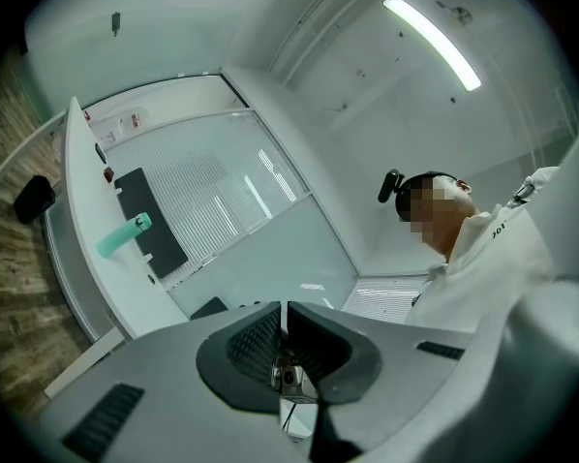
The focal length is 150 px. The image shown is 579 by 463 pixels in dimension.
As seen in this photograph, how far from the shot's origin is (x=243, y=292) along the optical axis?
103.2 cm

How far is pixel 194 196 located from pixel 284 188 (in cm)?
83.7

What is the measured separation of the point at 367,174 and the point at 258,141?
5.855ft

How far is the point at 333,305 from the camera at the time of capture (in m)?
1.48

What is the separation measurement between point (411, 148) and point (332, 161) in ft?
3.99

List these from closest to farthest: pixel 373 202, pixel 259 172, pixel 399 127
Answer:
pixel 259 172 < pixel 399 127 < pixel 373 202

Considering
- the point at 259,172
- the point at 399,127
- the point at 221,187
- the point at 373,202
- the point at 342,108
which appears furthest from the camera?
the point at 373,202

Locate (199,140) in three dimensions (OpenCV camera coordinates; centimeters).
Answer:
(-79.6, -81.4, 106.3)

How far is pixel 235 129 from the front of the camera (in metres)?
1.29

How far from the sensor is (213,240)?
3.272 ft

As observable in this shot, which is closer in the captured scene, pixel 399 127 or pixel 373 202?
pixel 399 127

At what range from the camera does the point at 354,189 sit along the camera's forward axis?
2171 mm

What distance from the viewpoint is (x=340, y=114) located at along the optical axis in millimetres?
1902

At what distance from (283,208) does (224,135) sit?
37.03 inches

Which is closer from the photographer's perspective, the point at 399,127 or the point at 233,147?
the point at 233,147

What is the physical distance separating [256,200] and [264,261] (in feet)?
1.76

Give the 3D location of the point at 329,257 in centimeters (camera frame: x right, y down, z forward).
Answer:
(44.7, 28.5, 158.5)

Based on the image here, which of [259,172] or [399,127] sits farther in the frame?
[399,127]

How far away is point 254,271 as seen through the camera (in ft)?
3.65

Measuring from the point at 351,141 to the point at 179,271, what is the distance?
8.889 ft

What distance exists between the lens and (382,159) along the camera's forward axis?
1923mm

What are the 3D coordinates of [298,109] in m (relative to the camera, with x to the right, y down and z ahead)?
(0.154, -1.925, 1.929)

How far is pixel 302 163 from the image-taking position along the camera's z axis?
165.0cm
